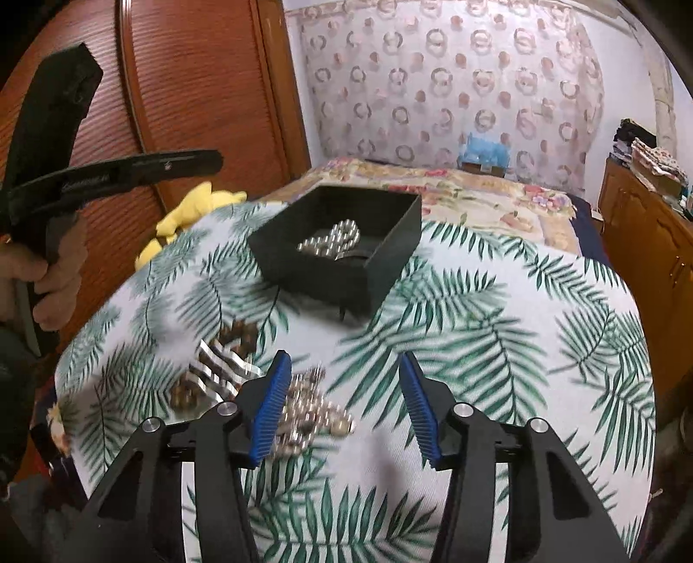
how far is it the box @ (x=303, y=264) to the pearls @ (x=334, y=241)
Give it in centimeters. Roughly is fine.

8 centimeters

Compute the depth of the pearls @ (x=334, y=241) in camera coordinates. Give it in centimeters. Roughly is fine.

29 centimeters

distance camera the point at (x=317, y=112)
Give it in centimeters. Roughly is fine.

192 centimeters

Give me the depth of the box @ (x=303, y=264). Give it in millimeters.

212 millimeters

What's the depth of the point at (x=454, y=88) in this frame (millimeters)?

1338 millimeters

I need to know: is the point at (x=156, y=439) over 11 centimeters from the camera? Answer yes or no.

no

